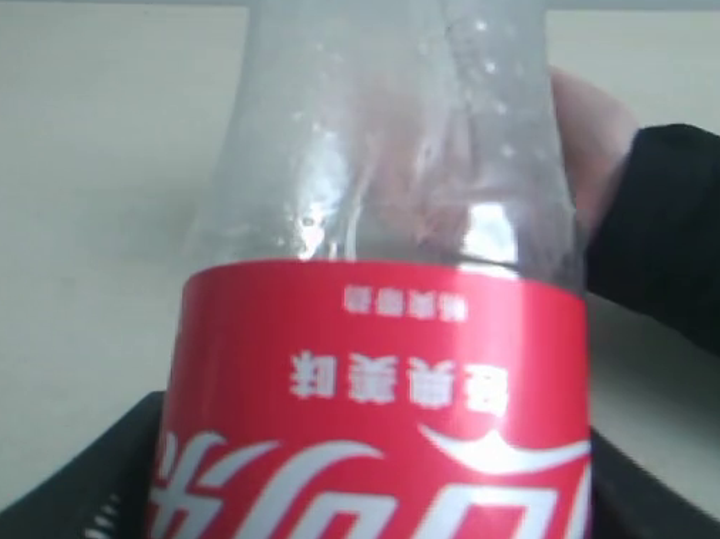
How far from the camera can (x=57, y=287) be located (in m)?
0.45

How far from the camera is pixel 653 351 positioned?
15.23 inches

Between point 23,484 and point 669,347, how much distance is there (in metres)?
0.35

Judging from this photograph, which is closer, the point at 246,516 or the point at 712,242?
the point at 246,516

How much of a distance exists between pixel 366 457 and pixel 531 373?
0.073 feet

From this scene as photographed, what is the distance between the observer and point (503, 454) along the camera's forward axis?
7.7 centimetres

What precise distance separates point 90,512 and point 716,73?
1.735ft

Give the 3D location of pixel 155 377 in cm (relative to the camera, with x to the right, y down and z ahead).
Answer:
(-11.8, 6.2, 40.6)

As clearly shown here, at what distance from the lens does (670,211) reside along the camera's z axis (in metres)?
0.30

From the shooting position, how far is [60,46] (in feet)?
1.95

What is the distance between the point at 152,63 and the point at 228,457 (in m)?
0.55

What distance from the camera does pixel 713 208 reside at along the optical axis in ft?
0.96

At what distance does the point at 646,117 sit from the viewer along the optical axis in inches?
18.96

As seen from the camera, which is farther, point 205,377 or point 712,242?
point 712,242

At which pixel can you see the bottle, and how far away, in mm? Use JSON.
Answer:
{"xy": [377, 421], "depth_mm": 74}

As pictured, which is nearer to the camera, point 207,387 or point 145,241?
point 207,387

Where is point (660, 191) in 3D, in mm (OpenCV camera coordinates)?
(126, -33, 297)

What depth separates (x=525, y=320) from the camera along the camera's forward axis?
83 mm
